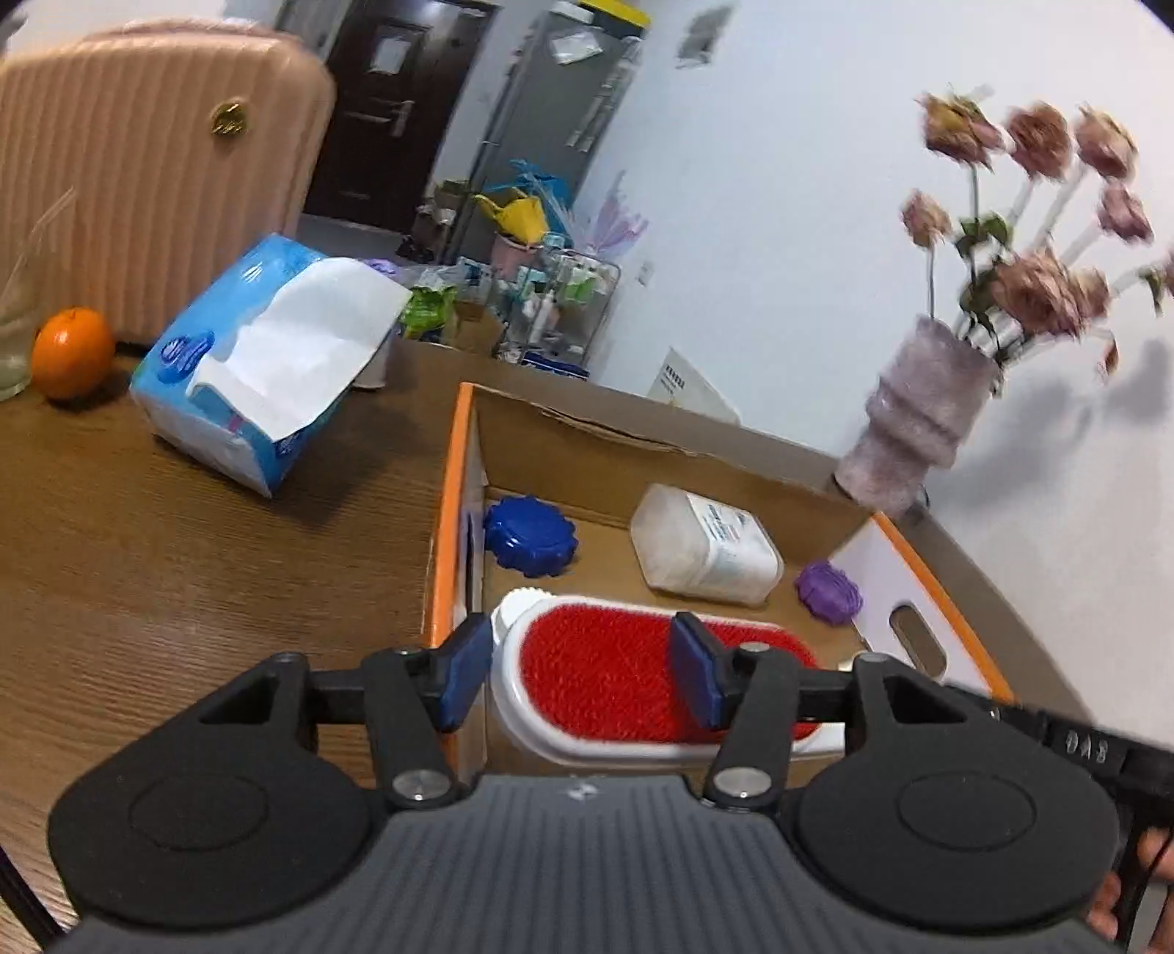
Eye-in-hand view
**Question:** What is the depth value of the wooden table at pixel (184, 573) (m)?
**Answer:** about 0.195 m

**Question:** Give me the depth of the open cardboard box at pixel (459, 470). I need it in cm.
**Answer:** about 21.7 cm

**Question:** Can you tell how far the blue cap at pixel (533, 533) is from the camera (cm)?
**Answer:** about 29.0 cm

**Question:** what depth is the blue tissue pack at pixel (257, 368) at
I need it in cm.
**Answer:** about 23.2 cm

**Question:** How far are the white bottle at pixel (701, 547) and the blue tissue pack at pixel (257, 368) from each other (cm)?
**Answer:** about 25.4 cm

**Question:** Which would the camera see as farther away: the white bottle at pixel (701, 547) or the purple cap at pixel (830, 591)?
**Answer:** the purple cap

